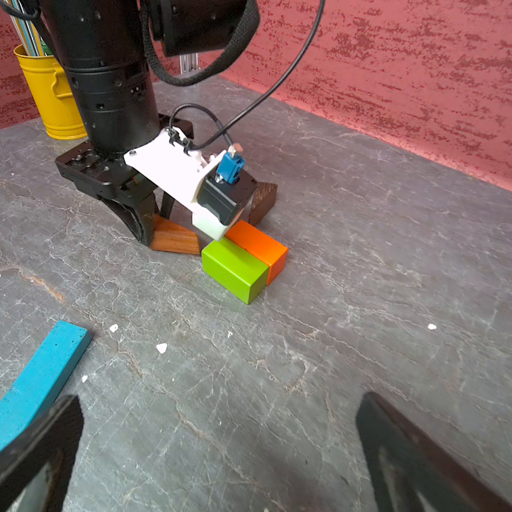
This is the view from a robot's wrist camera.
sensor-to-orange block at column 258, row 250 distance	279 mm
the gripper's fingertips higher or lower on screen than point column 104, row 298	lower
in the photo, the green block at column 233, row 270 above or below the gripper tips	above
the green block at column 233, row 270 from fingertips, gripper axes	right by 14 mm, down by 45 mm, forward by 166 mm
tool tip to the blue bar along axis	84 mm
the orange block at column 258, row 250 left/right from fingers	right by 39 mm
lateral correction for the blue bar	left by 135 mm
